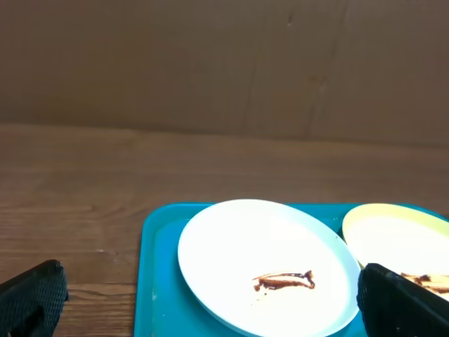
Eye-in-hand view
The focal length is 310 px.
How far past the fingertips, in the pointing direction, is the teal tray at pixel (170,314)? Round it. 11 cm
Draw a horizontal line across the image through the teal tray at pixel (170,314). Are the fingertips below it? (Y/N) N
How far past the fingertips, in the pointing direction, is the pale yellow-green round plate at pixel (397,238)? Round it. 24 cm
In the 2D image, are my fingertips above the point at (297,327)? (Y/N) Y
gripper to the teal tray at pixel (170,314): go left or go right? left
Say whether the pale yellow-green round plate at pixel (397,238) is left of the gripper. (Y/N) N
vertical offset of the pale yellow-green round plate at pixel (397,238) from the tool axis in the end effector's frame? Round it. down: 18 cm
